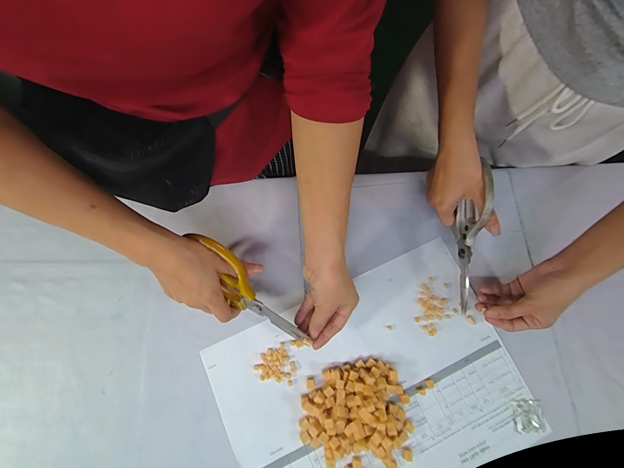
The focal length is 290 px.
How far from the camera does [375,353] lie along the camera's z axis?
1.356ft

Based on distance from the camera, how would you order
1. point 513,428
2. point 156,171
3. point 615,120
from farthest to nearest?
point 513,428, point 615,120, point 156,171

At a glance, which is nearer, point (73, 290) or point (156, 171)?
point (156, 171)

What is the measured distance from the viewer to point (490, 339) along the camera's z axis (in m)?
0.425

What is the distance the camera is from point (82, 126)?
0.275 m

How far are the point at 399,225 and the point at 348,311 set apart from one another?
0.563ft

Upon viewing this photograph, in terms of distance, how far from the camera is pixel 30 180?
250 mm

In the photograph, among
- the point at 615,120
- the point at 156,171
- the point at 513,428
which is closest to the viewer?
the point at 156,171

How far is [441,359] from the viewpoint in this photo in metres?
0.414

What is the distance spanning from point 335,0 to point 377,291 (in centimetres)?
34.9

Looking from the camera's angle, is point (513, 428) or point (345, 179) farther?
point (513, 428)

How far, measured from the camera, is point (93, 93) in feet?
0.685

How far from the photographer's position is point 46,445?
37.7 centimetres

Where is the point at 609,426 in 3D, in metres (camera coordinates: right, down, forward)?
(0.415, 0.268, 0.407)

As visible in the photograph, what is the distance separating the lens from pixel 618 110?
335 millimetres

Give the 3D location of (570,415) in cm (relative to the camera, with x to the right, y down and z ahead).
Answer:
(36.0, 25.3, 40.8)

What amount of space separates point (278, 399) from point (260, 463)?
7.7 centimetres

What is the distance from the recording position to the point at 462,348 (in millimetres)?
419

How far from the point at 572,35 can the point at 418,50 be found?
205 mm

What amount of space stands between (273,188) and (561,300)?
0.412m

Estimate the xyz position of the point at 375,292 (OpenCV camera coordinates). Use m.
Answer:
(0.094, 0.088, 0.434)

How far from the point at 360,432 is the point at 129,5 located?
455 mm

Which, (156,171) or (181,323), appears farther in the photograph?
(181,323)
